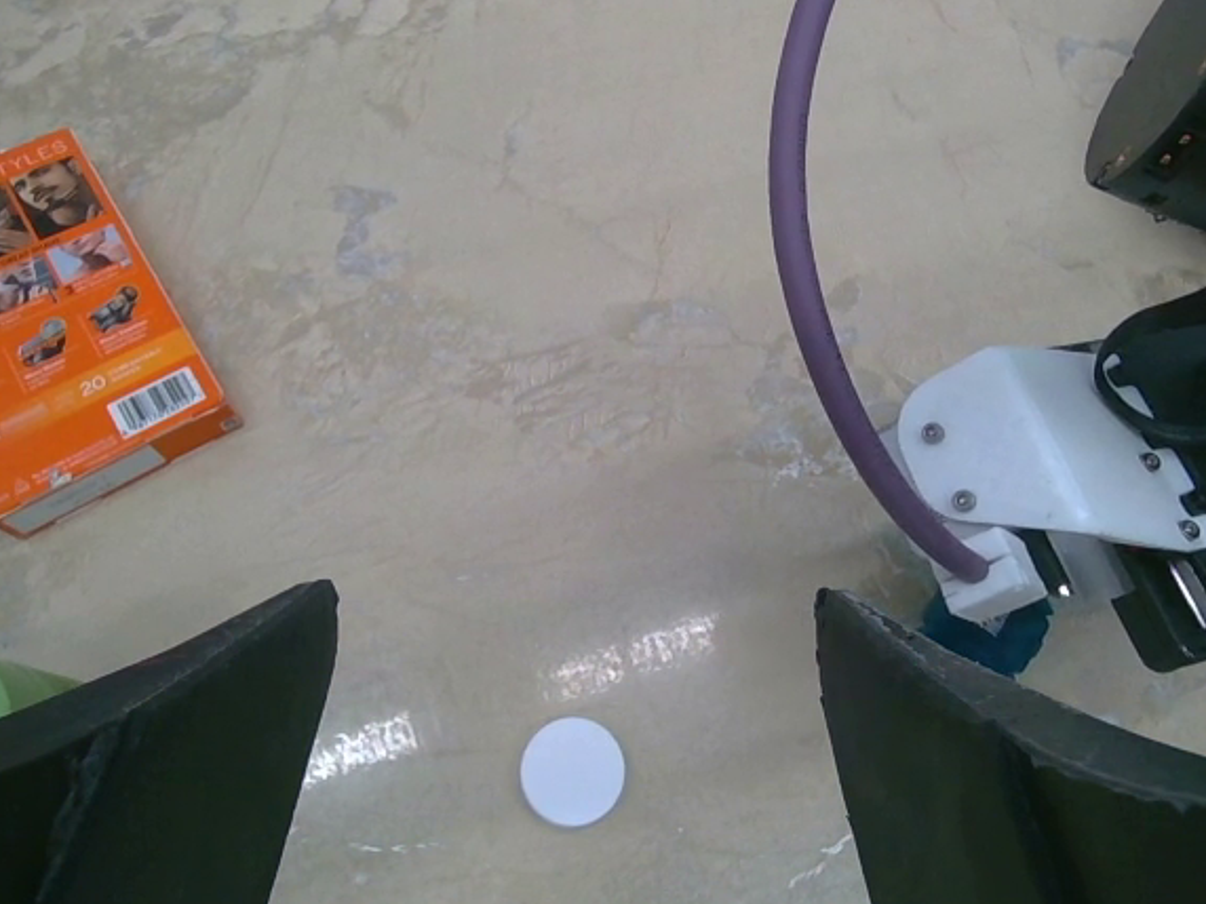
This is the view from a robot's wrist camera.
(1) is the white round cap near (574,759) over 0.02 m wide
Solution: Yes
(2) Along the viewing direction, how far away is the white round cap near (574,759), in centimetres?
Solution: 30.5 cm
